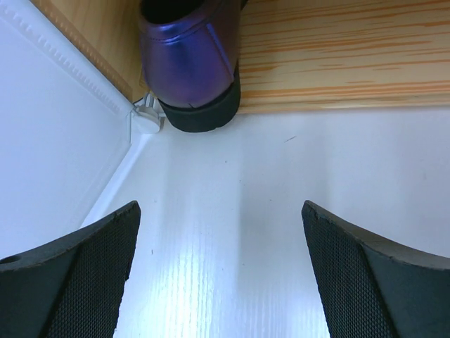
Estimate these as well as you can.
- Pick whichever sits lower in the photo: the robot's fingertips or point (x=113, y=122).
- In the photo, the robot's fingertips appear lower than point (x=113, y=122).
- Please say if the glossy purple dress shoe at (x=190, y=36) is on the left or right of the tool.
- Left for the glossy purple dress shoe at (x=190, y=36).
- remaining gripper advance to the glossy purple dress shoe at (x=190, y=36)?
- Around 9.2 centimetres forward.
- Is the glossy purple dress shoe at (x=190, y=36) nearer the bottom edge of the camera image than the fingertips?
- No.
